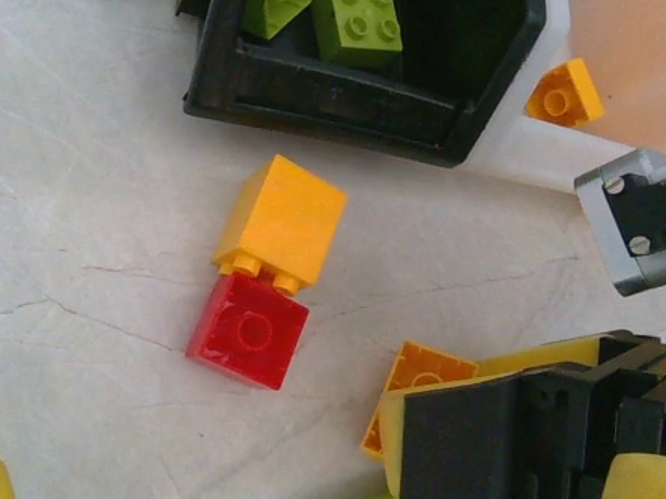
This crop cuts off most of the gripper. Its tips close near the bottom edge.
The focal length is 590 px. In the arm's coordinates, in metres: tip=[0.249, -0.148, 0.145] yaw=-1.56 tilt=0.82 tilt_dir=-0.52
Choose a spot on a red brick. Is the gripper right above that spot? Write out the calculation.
Red brick: pixel (248, 331)
Where the gripper would land: (131, 442)
Gap right in the image ≈ 0.033 m
Gap up in the image ≈ 0.037 m
Image right, in the arm's axes = (cos(yaw), sin(yaw)) = (cos(-1.56), sin(-1.56)) = (0.011, -1.000)
Image up, in the arm's axes = (-sin(yaw), cos(yaw)) = (1.000, 0.011)
Move = gap right · image right + gap up · image up = 0.033 · (0.011, -1.000) + 0.037 · (1.000, 0.011) = (0.037, -0.033) m
New position = tip + move = (0.249, -0.148) + (0.037, -0.033) = (0.286, -0.181) m
Length of the move = √(0.037² + (-0.033)²) = 0.050 m
Lined up (within 0.02 m)? 0.050 ≥ 0.02, so no
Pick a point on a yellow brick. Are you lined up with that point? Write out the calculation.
Yellow brick: pixel (284, 215)
Where the gripper would land: (131, 442)
Gap right in the image ≈ 0.042 m
Gap up in the image ≈ 0.077 m
Image right, in the arm's axes = (cos(yaw), sin(yaw)) = (cos(-1.56), sin(-1.56)) = (0.011, -1.000)
Image up, in the arm's axes = (-sin(yaw), cos(yaw)) = (1.000, 0.011)
Move = gap right · image right + gap up · image up = 0.042 · (0.011, -1.000) + 0.077 · (1.000, 0.011) = (0.077, -0.041) m
New position = tip + move = (0.249, -0.148) + (0.077, -0.041) = (0.326, -0.189) m
Length of the move = √(0.077² + (-0.041)²) = 0.087 m
Lined up (within 0.02 m)? 0.087 ≥ 0.02, so no
